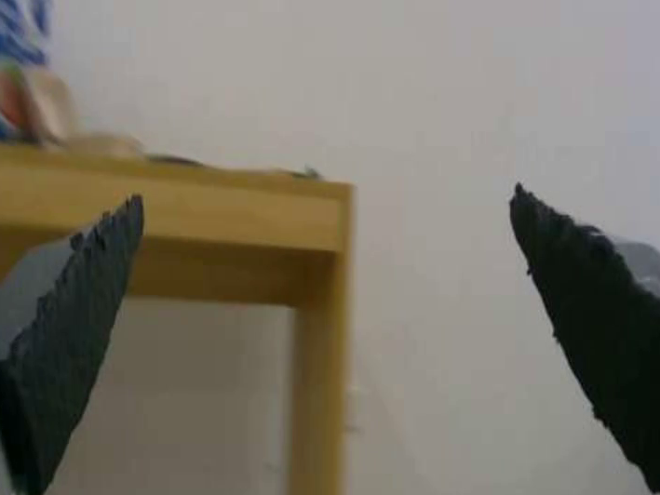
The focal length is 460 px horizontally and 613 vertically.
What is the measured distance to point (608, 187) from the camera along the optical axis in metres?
1.655

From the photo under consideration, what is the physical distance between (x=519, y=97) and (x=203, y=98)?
1.045 metres

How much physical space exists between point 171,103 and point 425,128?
2.613 feet

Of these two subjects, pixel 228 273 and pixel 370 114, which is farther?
pixel 370 114

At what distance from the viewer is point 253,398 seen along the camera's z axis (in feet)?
4.521

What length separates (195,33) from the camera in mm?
1295

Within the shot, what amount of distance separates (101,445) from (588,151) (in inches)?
67.91

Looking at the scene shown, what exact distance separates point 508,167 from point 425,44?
1.370ft

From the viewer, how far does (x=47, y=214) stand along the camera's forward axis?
77.9cm

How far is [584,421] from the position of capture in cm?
164.4

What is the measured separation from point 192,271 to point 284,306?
345mm

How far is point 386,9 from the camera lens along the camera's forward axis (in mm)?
1433

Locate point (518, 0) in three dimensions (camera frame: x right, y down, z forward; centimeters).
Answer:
(63.6, -62.9, 154.9)

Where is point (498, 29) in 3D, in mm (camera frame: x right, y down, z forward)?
(561, -550, 1533)

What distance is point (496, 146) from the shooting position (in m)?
1.542

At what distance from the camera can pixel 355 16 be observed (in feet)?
4.621

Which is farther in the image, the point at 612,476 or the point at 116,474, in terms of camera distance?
the point at 612,476

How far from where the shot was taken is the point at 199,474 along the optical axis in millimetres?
1342

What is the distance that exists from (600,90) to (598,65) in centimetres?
6.7

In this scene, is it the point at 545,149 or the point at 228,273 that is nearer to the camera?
the point at 228,273

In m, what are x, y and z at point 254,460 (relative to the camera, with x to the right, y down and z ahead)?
(-0.230, 0.482, 1.385)
